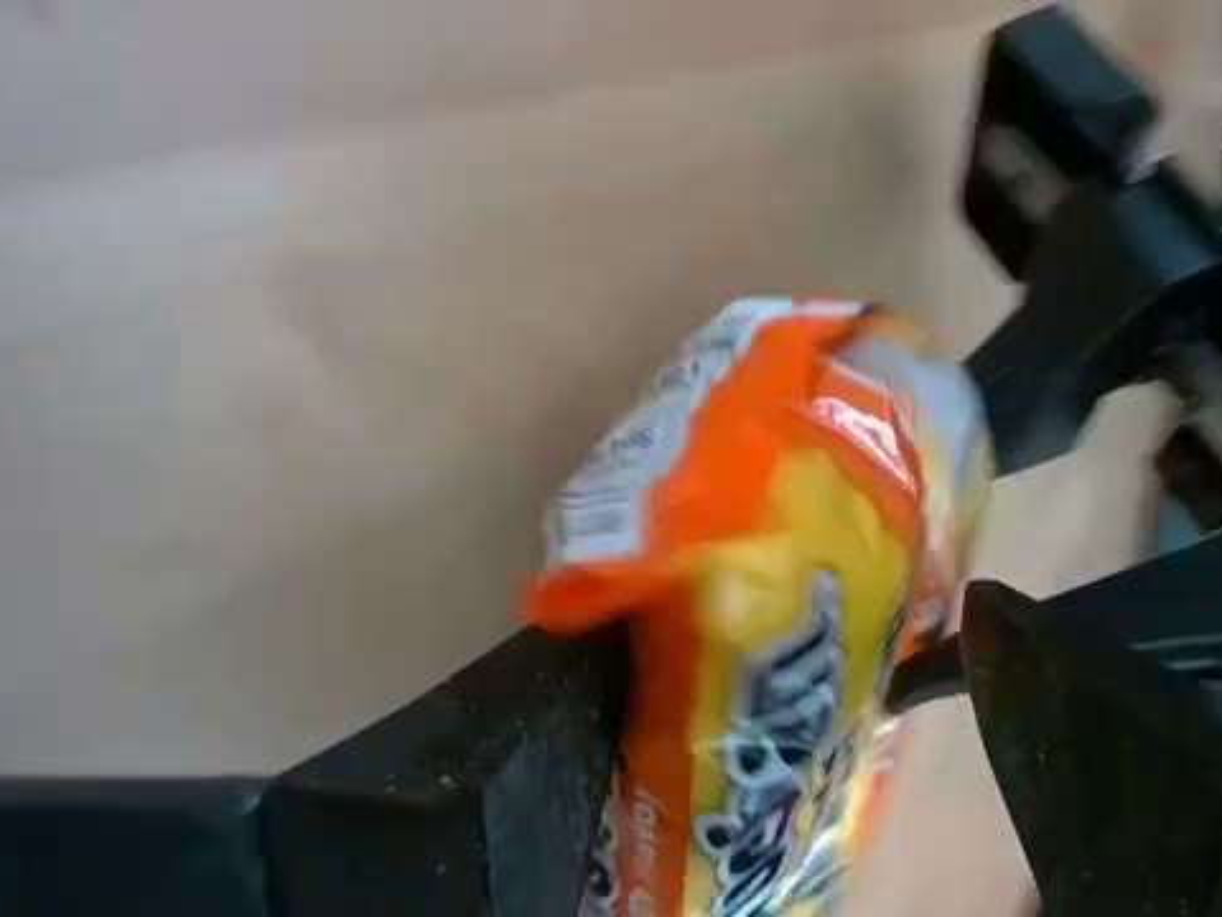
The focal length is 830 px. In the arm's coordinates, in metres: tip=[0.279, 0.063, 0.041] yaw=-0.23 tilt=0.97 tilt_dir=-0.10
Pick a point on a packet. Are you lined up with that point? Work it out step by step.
Packet: pixel (765, 513)
Where the gripper would land if it went straight down: (533, 542)
Offset right in the picture: about -0.011 m, ignoring height (the point only appears right of the landing spot because of the viewpoint)
Offset up in the picture: about 0.017 m
Picture right, in the arm's axes = (cos(yaw), sin(yaw)) = (cos(-0.23), sin(-0.23)) = (0.974, -0.228)
Picture up, in the arm's axes = (-sin(yaw), cos(yaw)) = (0.228, 0.974)
Move = offset right * picture right + offset up * picture up = -0.011 * (0.974, -0.228) + 0.017 * (0.228, 0.974) = (-0.007, 0.019) m
New position = tip + move = (0.279, 0.063) + (-0.007, 0.019) = (0.272, 0.082) m
Length of the move = sqrt((-0.007)^2 + 0.019^2) = 0.02025 m
Lined up (within 0.02 m)? 0.02025 >= 0.02, so no
